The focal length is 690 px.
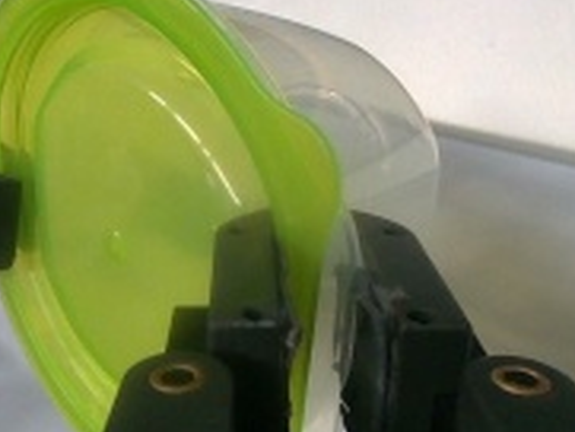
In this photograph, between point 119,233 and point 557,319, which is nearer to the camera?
point 119,233

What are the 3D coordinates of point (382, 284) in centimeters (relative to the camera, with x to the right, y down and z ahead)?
(1.2, 0.8, 8.6)

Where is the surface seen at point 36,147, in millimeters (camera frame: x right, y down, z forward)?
(-59, -16, 159)

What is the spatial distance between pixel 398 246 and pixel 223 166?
3.5 centimetres

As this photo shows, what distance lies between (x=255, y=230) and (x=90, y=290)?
0.071 m

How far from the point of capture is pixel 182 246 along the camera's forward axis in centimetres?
13.0

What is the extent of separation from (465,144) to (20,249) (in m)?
0.170

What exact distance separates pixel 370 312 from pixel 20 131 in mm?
109

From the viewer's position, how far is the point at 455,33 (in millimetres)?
277

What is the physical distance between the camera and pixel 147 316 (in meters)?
0.150

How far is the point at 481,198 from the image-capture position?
0.252m

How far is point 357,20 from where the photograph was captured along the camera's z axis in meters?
0.308

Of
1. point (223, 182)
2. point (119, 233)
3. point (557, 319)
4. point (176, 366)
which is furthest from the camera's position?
point (557, 319)

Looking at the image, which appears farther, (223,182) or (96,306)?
(96,306)

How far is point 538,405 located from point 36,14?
0.122 meters

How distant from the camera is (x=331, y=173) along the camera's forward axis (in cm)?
9.7

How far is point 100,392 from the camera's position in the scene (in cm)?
16.9

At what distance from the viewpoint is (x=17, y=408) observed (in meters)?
0.310

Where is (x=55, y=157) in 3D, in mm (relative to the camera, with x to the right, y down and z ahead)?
(-53, -13, 154)

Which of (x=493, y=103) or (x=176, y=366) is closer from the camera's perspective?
(x=176, y=366)

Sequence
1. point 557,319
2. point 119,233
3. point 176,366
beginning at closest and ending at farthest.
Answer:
point 176,366
point 119,233
point 557,319

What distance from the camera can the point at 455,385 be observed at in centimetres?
7.7

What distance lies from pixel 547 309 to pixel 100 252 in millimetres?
145
